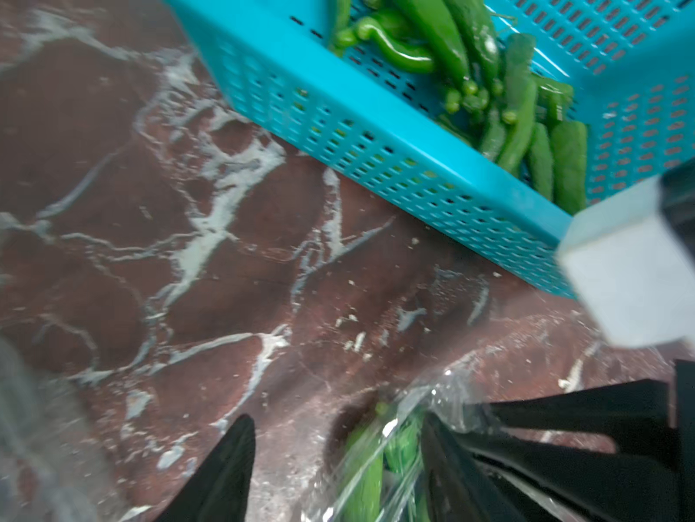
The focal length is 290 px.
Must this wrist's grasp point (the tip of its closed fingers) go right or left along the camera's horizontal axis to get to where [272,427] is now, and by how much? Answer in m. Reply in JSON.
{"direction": "left", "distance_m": 0.040}

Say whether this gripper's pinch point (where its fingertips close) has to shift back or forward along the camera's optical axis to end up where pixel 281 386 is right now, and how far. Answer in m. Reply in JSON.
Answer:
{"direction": "forward", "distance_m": 0.076}

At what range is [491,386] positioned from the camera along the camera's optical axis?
8.66 inches

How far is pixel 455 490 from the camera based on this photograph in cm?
6.9

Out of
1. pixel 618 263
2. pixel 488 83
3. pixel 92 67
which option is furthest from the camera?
pixel 488 83

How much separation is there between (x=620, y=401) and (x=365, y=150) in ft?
0.482

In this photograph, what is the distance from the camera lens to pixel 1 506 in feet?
0.414

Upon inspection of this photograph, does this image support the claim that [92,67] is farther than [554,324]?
No

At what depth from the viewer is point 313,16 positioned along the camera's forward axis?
0.203 meters

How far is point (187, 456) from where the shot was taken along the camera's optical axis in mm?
152

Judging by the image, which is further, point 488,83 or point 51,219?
point 488,83

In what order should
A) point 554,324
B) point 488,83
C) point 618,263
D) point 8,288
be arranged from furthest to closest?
1. point 554,324
2. point 488,83
3. point 8,288
4. point 618,263

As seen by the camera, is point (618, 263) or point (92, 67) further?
point (92, 67)

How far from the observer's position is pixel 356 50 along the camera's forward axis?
0.693 feet

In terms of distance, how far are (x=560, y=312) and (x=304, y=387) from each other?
21.9cm

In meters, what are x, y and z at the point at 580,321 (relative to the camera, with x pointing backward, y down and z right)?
(-0.258, 0.049, 0.199)

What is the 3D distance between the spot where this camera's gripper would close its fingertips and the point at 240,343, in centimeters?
9.2

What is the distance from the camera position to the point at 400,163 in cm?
13.5

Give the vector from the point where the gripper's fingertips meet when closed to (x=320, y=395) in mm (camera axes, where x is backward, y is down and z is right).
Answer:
(-83, 27, -13)

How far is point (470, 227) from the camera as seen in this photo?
0.176 metres

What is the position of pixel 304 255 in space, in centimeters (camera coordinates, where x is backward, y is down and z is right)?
(-18.5, -0.3, -2.8)

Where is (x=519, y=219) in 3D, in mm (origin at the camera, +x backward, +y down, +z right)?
(-141, -18, 81)

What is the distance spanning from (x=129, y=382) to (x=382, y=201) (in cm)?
18.0

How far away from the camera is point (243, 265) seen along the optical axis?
172 millimetres

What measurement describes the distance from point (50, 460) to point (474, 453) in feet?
0.651

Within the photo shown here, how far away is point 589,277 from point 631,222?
1.5 centimetres

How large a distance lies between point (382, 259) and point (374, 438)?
10.5 cm
